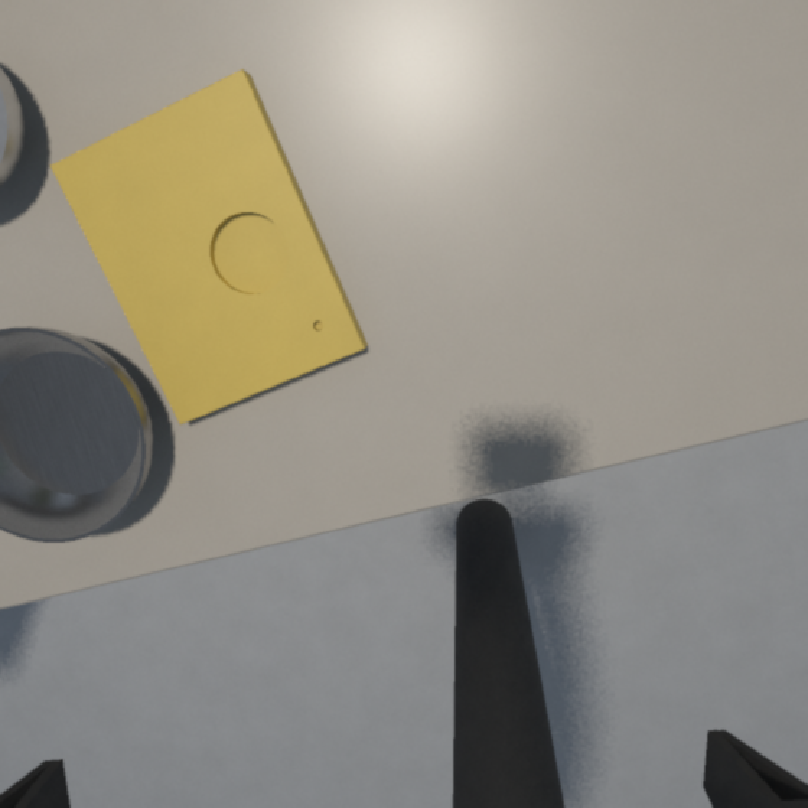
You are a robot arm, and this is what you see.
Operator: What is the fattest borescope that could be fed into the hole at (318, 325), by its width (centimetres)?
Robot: 0.6 cm
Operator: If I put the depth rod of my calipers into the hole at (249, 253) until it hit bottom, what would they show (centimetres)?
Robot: 0.6 cm
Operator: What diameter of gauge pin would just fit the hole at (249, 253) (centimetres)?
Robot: 4.2 cm
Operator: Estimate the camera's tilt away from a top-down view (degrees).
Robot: 14°
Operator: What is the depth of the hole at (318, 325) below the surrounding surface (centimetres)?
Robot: 0.5 cm
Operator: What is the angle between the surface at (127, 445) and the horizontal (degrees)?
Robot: 0°
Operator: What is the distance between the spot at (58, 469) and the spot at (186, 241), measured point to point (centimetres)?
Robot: 15.8 cm
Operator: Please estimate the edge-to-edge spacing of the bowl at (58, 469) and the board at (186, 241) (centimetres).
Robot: 1.1 cm
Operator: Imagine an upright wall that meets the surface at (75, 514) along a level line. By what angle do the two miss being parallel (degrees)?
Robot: 37°
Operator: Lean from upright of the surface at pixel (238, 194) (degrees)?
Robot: 90°
